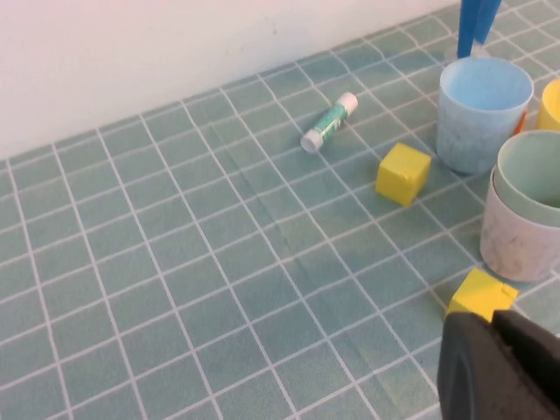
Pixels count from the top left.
Which is nearer to the camera, would you say: the glue stick at <330, 122> or the spot at pixel <423, 164>? Answer: The spot at pixel <423, 164>
Which is nearer to the camera, would you say: the spot at pixel <451, 158> or the spot at pixel <283, 111>? Answer: The spot at pixel <451, 158>
Which is nearer to the camera, would you say: the spot at pixel <439, 136> or the spot at pixel <482, 329>? Answer: The spot at pixel <482, 329>
What depth does the camera see the spot at pixel <206, 241> at? Answer: 481 mm
Depth to the spot at pixel <150, 297>, please. Answer: 447 mm
